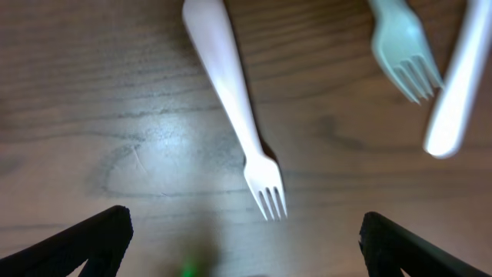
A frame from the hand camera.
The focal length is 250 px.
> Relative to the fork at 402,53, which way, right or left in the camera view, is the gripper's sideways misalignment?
Left.
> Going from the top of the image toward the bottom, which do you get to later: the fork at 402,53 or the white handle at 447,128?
The white handle.
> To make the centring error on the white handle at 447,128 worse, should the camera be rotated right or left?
Left.
